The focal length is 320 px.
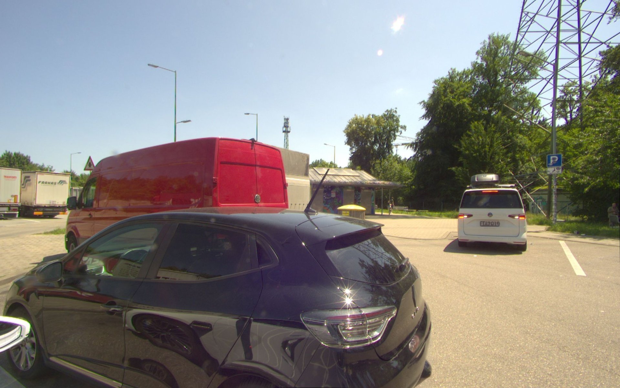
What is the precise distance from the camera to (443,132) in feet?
164

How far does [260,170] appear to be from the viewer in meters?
5.64

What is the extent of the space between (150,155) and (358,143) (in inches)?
2335

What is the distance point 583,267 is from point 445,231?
876cm

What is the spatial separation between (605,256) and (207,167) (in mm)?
10542

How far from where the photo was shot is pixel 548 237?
13217mm

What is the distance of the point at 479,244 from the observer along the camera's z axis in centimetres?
1114

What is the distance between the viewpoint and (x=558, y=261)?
7.95 metres

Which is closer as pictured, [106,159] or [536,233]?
[106,159]

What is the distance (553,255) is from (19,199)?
113 feet

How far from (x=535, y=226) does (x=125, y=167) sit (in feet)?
67.9

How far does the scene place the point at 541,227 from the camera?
18215 millimetres

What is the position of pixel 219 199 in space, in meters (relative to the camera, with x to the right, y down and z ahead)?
(-1.41, 0.00, 4.93)

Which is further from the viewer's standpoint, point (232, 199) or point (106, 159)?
point (106, 159)

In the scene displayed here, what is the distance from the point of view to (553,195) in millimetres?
35078

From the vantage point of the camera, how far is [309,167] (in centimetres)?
966

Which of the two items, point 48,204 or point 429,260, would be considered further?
point 48,204

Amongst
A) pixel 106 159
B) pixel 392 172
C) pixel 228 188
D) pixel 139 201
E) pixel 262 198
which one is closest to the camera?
pixel 228 188

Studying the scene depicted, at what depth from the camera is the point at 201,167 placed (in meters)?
5.09

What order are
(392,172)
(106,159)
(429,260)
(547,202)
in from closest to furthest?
(106,159)
(429,260)
(547,202)
(392,172)

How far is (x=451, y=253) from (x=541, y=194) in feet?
118

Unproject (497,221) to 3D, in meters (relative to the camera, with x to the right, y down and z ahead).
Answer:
(5.52, 0.63, 9.33)

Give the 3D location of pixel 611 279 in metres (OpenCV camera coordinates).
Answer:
(5.80, 1.47, 6.10)
